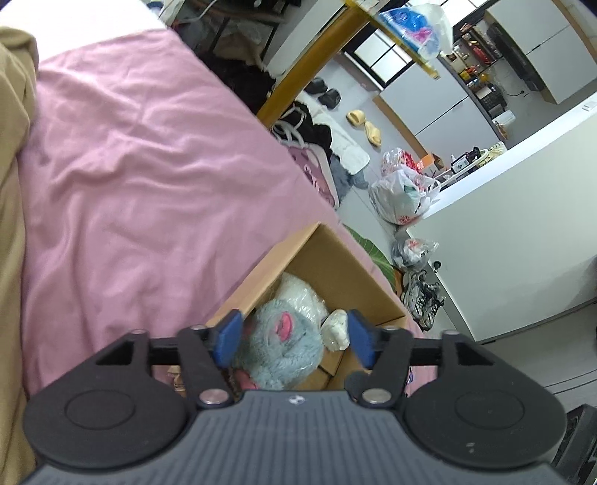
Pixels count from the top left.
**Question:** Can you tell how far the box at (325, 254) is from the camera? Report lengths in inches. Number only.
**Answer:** 11.7

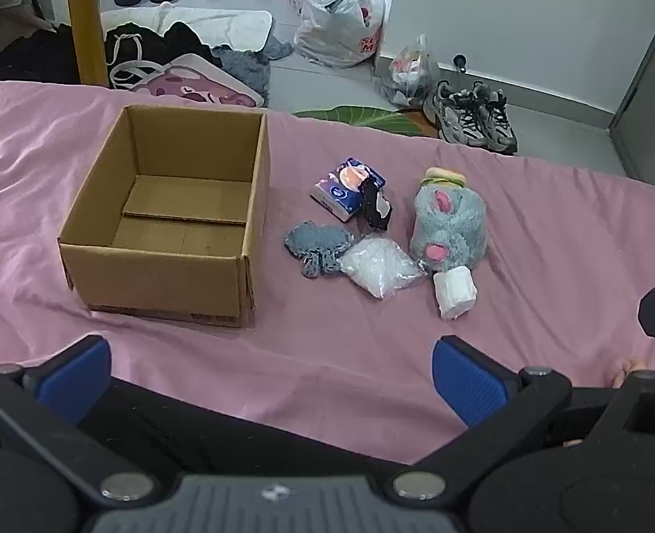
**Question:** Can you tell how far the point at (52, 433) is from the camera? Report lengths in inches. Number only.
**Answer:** 2.7

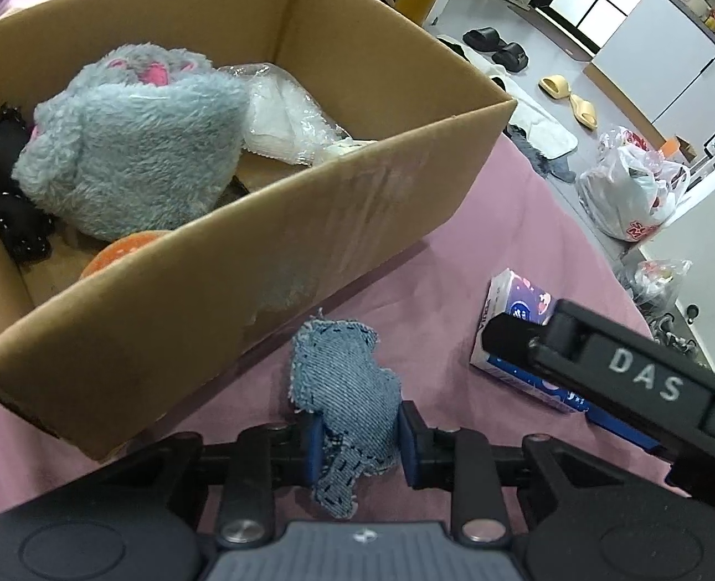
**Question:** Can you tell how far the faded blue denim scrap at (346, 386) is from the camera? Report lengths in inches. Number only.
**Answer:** 5.1

